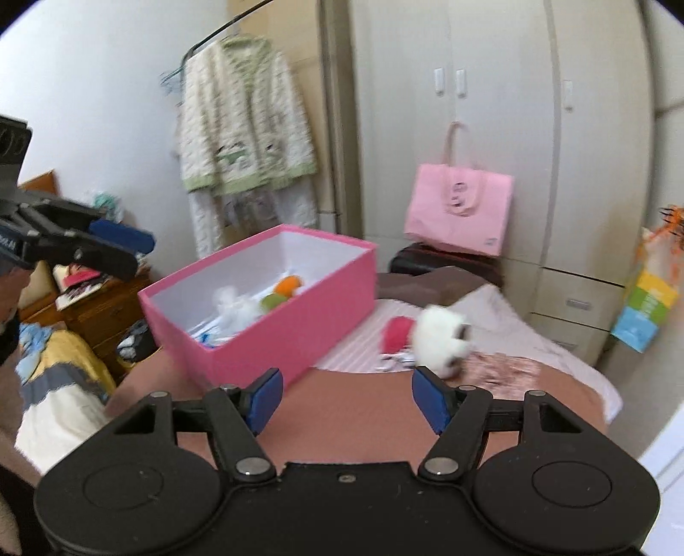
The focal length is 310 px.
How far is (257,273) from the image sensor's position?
538 mm

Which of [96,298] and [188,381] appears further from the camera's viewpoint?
[96,298]

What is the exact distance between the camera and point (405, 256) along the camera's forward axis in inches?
39.92

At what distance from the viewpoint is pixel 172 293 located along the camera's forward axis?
407 mm

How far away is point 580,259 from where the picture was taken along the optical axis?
84.8cm

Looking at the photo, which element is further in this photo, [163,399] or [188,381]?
[188,381]

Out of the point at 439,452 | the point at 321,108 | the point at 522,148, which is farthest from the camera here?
the point at 321,108

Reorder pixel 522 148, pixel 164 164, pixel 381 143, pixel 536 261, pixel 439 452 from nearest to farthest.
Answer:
pixel 439 452 → pixel 522 148 → pixel 536 261 → pixel 381 143 → pixel 164 164

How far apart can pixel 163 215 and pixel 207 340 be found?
54.44 inches

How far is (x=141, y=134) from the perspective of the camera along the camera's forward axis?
1.18 meters

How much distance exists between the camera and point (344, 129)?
1202 mm

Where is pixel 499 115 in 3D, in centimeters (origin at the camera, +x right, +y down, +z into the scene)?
(47.5, -58.2, 78.0)

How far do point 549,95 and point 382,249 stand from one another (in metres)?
0.86

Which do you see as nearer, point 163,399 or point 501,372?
point 163,399

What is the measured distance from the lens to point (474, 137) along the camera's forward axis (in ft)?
2.82

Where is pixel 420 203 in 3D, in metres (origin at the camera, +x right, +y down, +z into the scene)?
(0.238, -0.315, 0.961)

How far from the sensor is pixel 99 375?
0.88m

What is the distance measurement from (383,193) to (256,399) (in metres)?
1.13

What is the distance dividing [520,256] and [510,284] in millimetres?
115

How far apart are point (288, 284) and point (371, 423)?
281mm

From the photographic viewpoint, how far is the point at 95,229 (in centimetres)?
17.7

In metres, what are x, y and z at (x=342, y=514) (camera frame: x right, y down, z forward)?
(-0.001, 0.034, 0.044)

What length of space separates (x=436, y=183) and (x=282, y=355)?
814 mm
